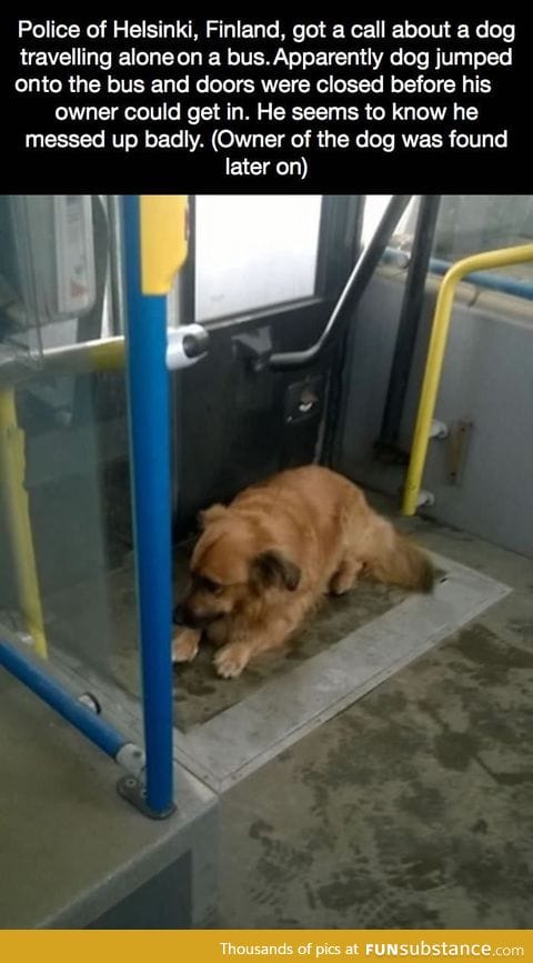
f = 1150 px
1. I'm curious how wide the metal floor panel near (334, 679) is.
0.13 m
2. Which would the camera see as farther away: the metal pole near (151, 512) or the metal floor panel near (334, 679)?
The metal floor panel
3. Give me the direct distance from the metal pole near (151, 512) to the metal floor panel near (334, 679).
1.07 m
